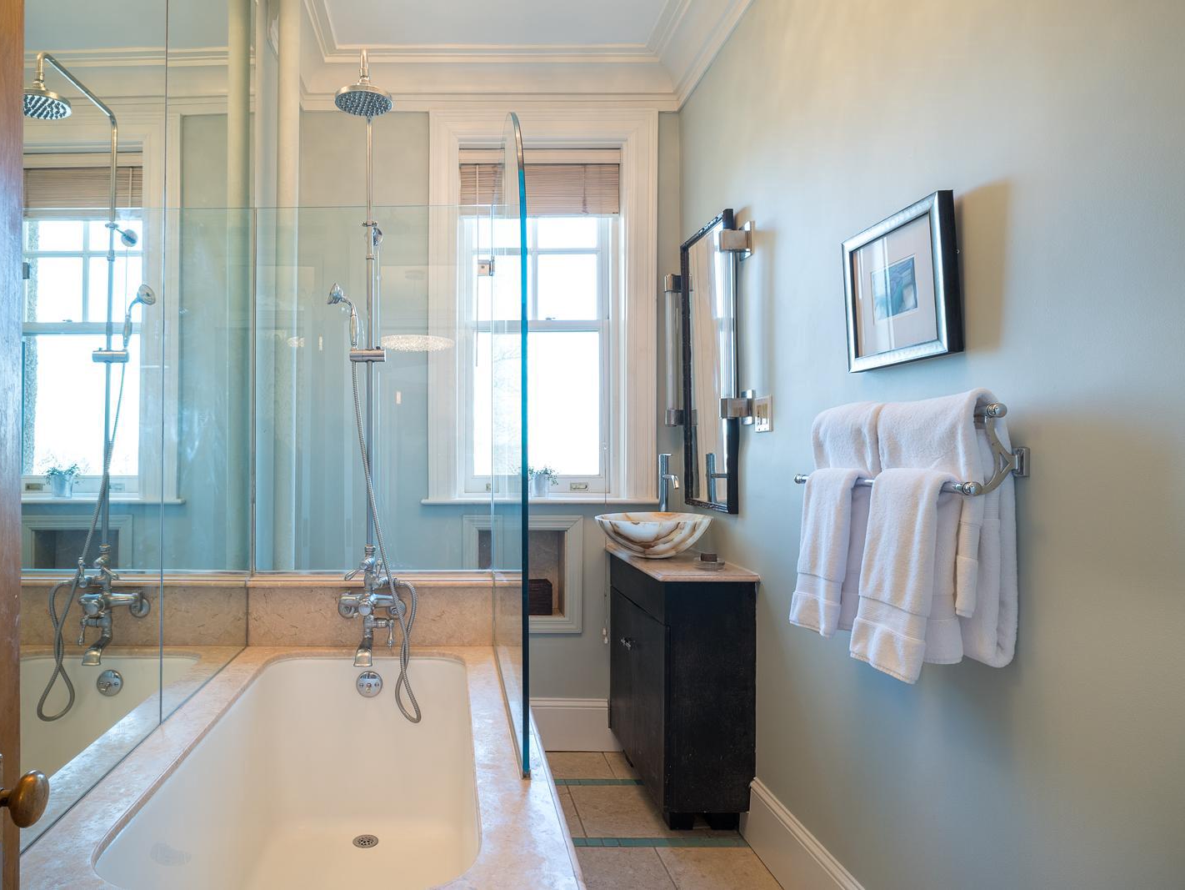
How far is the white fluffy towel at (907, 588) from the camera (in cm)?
124.0
